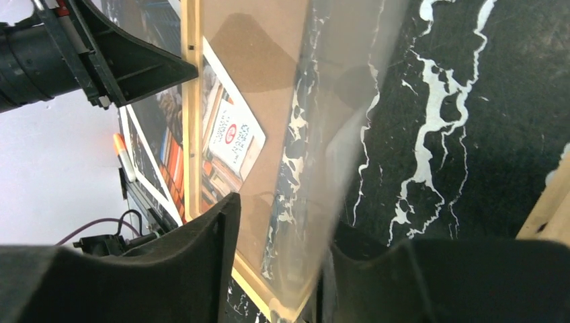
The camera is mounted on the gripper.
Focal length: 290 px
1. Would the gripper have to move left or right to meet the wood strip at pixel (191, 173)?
left
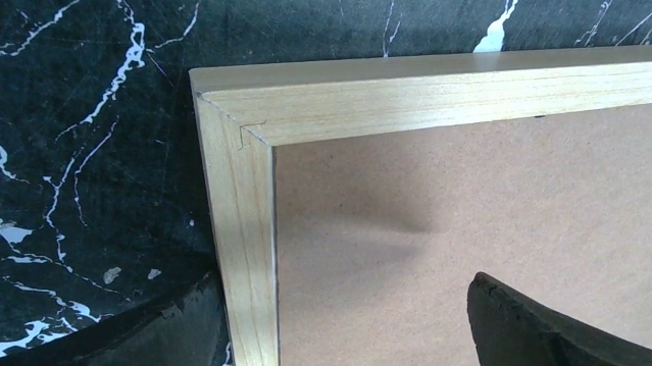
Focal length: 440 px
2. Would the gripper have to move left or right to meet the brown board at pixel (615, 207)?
right
